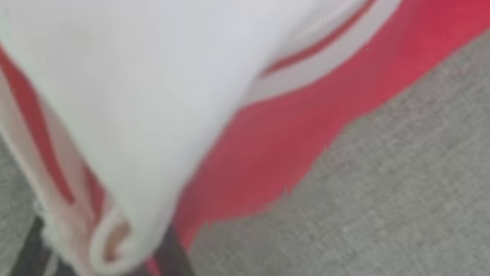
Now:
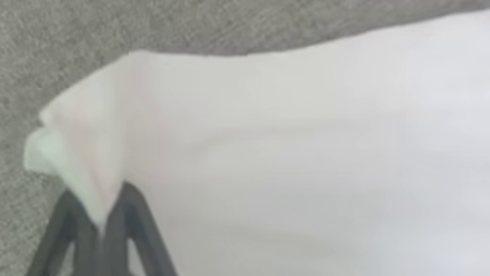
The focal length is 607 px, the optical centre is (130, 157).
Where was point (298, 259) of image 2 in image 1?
out of view
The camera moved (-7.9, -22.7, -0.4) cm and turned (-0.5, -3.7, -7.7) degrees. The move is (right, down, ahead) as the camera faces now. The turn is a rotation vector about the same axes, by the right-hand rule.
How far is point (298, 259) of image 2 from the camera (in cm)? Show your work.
Match in image 1: out of view, so can't triangulate
Depth by eye ≈ 12.9 cm
